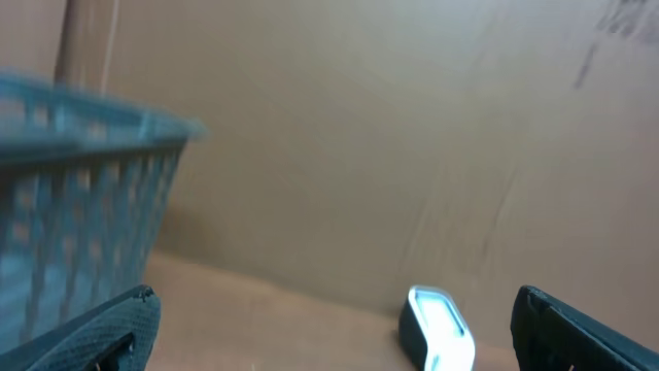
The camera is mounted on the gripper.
Operator: How far in front of the tool tip does the basket at pixel [90, 148] sit along the approach axis, ignoring sideways offset?
A. 0.139 meters
B. 0.209 meters
Robot: A.
Operator: How far to the side of the end effector does the basket at pixel [90, 148] lie?
A. right: 0.160 meters
B. left: 0.160 meters
Robot: B.
